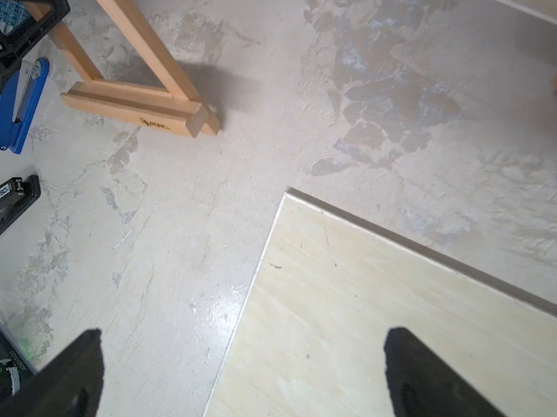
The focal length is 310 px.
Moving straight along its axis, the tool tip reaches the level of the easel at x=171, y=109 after 20.9 cm.
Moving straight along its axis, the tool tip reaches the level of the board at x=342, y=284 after 12.2 cm.
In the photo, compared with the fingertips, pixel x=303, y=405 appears lower.
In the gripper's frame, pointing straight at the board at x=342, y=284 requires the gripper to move down.
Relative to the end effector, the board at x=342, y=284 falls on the right.
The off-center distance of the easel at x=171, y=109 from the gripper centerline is 6.8 cm to the left.
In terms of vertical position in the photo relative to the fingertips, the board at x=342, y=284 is further up.
